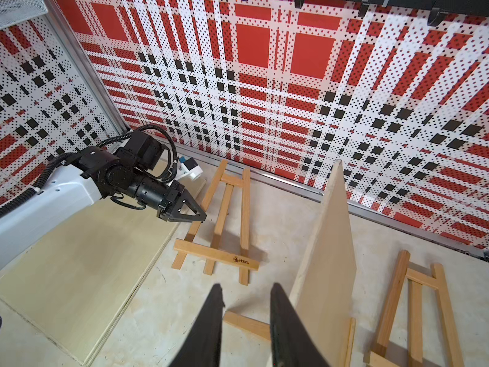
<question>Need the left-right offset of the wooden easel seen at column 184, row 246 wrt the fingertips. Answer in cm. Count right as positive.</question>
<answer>-13.8</answer>
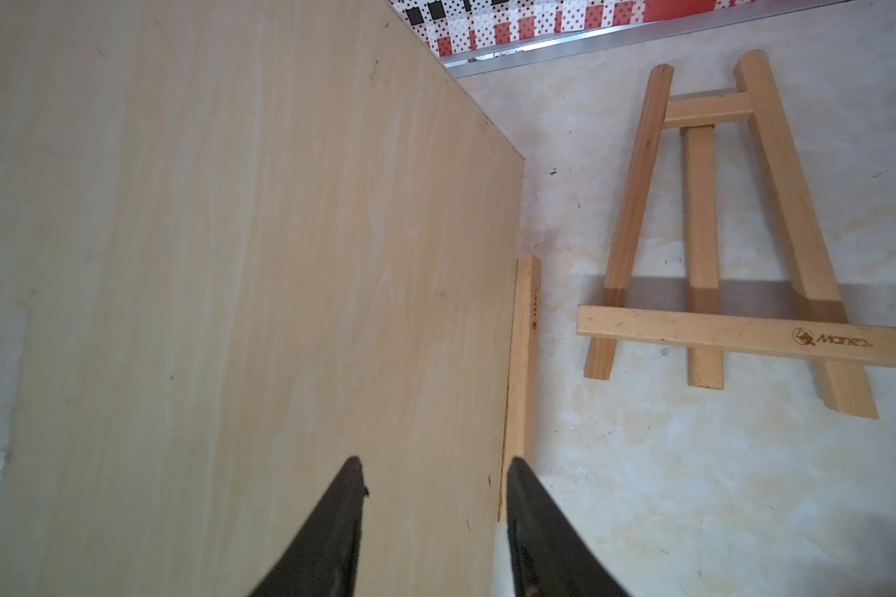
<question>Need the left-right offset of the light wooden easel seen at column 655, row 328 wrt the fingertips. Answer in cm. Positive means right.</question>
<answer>16.5</answer>
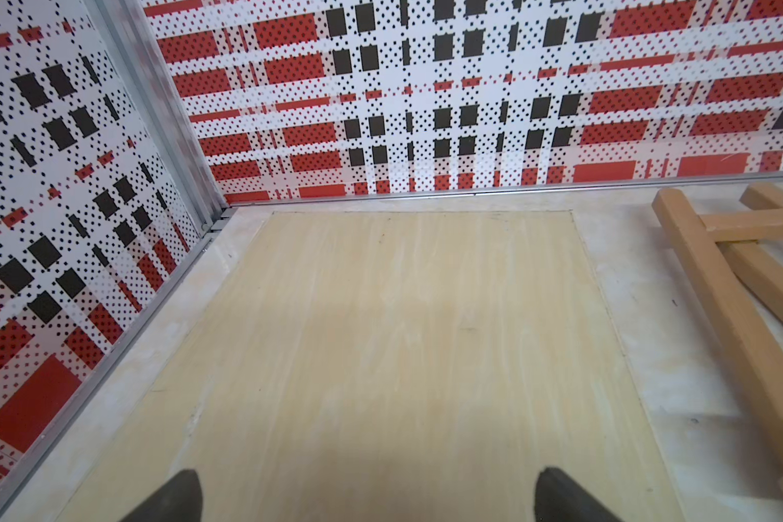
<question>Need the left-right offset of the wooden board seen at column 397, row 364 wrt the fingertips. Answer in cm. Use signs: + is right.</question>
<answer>2.1</answer>
